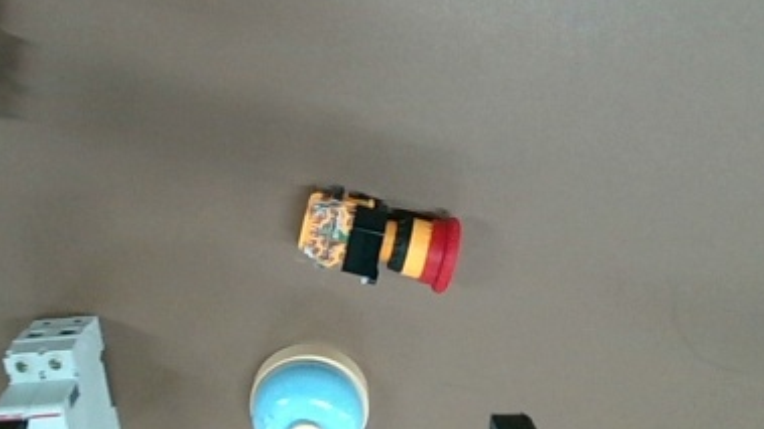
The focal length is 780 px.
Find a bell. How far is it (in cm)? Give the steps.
Position in the image: (309, 407)
Endpoints: (250, 407), (369, 407)
Span in the image = 369 - 250 = 119 px
Physical span ~ 6.2 cm
Distance = focal length * physical span / span in the image = 780 * 6.2 / 119 = 40.6 cm
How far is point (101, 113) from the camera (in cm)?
39.8
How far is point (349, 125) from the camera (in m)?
0.39
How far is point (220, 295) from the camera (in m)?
0.42
